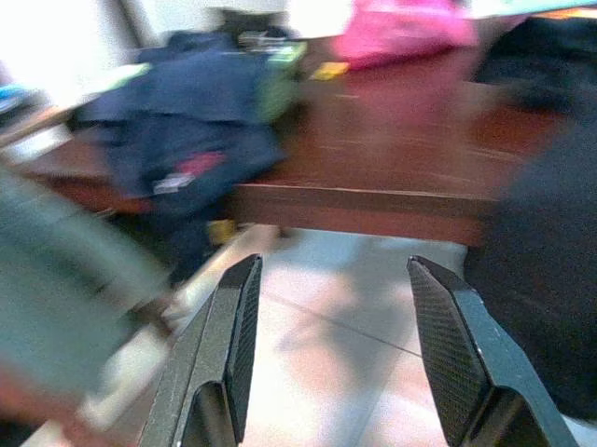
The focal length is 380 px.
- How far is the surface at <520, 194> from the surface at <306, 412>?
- About 75.2 cm apart.
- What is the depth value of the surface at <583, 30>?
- The camera is 38.7 cm from the surface at <583, 30>.
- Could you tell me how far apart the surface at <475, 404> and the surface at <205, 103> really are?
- The distance is about 39.5 cm.
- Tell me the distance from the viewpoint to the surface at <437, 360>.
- 9.0 cm from the camera.
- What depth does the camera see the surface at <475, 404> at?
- I'd estimate 7.1 cm.
